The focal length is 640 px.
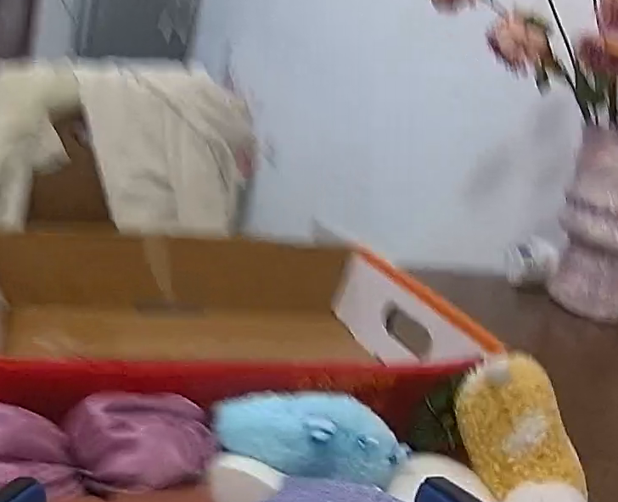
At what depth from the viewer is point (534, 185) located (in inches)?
39.29

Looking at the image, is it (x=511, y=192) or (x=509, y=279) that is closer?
(x=509, y=279)

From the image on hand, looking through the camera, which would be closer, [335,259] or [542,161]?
[335,259]

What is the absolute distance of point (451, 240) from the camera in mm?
1187

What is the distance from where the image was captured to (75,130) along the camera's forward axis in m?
1.09

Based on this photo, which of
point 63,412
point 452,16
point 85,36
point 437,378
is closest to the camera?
point 63,412

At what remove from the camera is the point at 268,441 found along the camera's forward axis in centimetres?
26.8

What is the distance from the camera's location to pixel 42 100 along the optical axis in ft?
3.42

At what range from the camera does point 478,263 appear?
1.11m

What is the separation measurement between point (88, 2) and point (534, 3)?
92.95 inches

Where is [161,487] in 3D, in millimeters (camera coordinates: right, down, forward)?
(-61, 99, 249)

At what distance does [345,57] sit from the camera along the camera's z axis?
1.59 meters

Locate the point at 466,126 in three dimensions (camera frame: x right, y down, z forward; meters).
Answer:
(0.299, -0.238, 1.160)

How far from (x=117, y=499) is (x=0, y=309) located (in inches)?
10.28

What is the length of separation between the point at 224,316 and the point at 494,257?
0.68m

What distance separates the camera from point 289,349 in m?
0.49

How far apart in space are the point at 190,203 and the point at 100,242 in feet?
2.19

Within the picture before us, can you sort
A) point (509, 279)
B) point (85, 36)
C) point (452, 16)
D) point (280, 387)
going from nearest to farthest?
point (280, 387) → point (509, 279) → point (452, 16) → point (85, 36)

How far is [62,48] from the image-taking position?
4.19 meters

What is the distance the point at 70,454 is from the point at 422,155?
1.13 meters

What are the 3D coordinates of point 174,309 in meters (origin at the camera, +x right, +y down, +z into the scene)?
(-0.111, 0.048, 0.516)

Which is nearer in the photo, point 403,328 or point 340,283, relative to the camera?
point 403,328

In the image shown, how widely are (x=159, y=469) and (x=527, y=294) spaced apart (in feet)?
2.12
